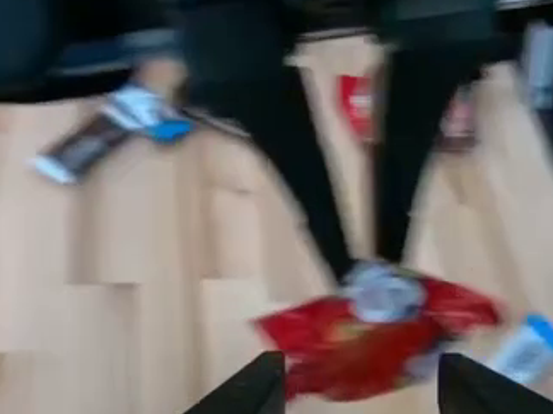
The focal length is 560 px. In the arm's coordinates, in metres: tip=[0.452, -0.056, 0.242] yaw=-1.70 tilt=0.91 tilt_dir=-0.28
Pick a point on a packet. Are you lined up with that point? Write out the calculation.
Packet: at (379, 329)
Going straight down, the gripper lands at: (350, 397)
Error right in the picture ≈ 0.007 m
Error up in the picture ≈ 0.015 m
Picture right, in the arm's axes = (cos(yaw), sin(yaw)) = (cos(-1.70), sin(-1.70)) = (-0.129, -0.992)
Picture up, in the arm's axes = (-sin(yaw), cos(yaw)) = (0.992, -0.129)
Move = error right * picture right + error up * picture up = 0.007 * (-0.129, -0.992) + 0.015 * (0.992, -0.129) = (0.014, -0.009) m
New position = tip + move = (0.452, -0.056) + (0.014, -0.009) = (0.466, -0.065) m
Length of the move = sqrt(0.014^2 + (-0.009)^2) = 0.017 m
Lined up (within 0.02 m)? 0.017 < 0.02, so yes
